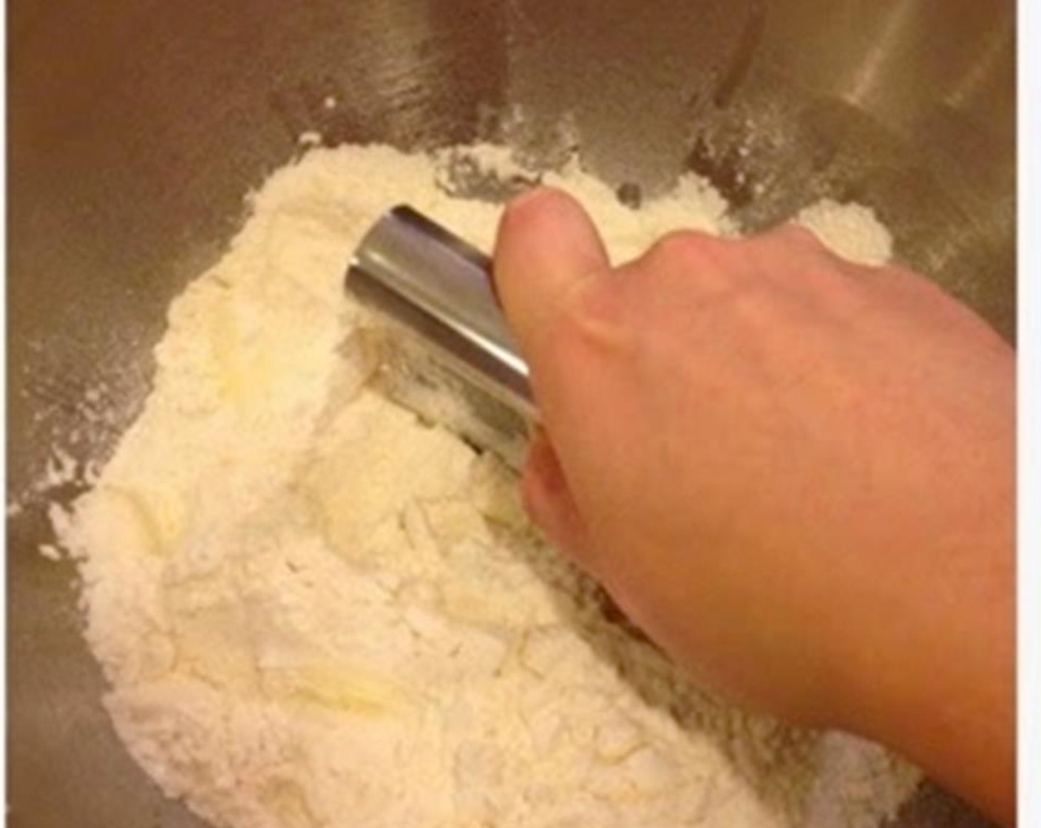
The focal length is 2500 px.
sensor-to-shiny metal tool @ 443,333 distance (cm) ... 54.1
